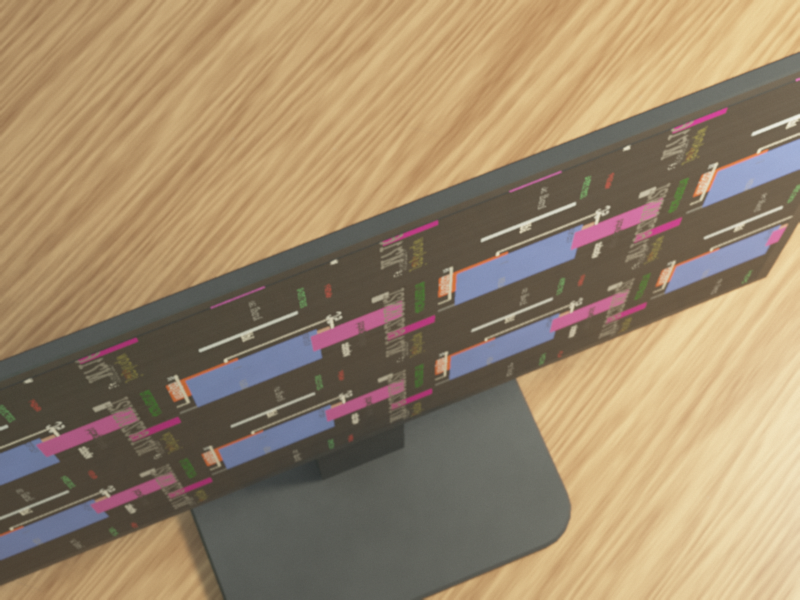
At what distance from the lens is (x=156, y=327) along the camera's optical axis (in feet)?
2.139

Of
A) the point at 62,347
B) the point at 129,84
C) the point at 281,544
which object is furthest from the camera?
the point at 129,84

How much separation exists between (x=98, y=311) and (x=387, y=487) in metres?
0.222

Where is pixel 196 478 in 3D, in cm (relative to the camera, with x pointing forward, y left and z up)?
(87.9, 10.6, -9.3)

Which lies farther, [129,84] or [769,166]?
[129,84]

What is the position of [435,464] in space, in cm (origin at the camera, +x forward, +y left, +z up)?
(104.5, -2.2, -10.2)

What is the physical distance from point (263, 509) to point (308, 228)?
0.191m

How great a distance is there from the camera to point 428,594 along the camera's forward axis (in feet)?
3.349

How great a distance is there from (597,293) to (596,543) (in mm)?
236

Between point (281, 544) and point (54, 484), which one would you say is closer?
point (54, 484)

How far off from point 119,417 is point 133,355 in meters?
0.073

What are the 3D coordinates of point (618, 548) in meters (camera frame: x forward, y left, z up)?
(1.037, -0.135, -0.153)

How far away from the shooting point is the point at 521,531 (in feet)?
3.383

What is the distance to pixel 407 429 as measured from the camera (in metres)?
1.052

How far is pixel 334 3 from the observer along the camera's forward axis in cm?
115.9

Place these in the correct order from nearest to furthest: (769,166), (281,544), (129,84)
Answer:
(769,166) < (281,544) < (129,84)

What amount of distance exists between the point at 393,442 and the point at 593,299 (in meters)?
0.208

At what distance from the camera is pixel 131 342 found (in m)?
0.655

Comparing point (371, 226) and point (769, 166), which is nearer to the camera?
point (371, 226)

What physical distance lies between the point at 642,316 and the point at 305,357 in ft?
0.833

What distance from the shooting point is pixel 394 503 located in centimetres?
103.7

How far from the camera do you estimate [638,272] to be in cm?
85.4

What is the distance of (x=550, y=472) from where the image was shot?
104.3 centimetres
